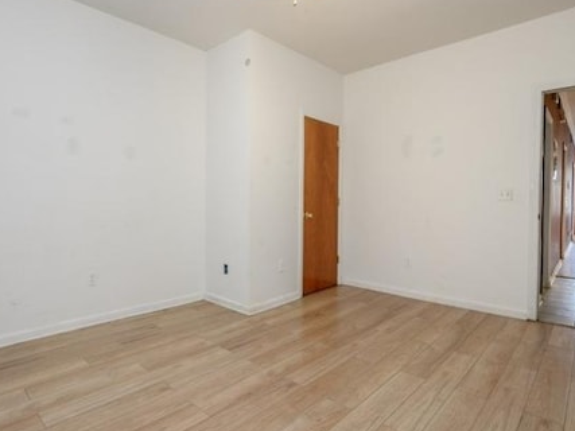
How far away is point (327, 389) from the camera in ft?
6.97

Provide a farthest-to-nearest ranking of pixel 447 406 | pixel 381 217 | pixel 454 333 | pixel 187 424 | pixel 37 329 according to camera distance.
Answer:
pixel 381 217, pixel 454 333, pixel 37 329, pixel 447 406, pixel 187 424

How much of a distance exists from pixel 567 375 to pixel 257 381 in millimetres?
2026

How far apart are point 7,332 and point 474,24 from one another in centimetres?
494

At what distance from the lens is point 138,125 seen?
3112mm

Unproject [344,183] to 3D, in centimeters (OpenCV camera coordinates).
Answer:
(72, -44, 476)

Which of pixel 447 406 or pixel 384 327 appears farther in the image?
pixel 384 327

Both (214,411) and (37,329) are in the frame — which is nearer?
(214,411)

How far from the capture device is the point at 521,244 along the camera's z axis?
143 inches

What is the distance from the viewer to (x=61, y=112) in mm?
2574

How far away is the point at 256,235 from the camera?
3.47 metres

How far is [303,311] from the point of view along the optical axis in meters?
3.54

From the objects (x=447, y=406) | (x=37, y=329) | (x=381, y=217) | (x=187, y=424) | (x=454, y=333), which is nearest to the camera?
(x=187, y=424)

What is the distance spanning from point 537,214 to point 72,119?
4.39 metres

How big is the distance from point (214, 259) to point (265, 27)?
8.09 ft

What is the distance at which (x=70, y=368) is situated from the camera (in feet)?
6.96

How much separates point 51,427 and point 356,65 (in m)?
4.56

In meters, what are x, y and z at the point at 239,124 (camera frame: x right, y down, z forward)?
(-0.53, -0.95, 3.42)

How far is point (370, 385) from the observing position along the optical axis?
221 cm

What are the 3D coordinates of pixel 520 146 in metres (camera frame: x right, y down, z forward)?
(2.21, -0.68, 3.63)

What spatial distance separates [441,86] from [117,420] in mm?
4273

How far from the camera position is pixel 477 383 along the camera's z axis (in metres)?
2.33
